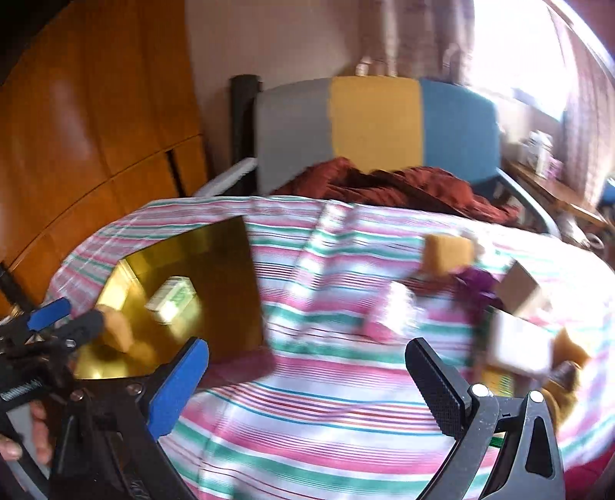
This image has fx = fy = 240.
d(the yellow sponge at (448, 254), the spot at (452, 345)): 4.8 in
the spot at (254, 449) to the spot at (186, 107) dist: 62.7 in
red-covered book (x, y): Not found
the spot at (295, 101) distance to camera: 34.0 in
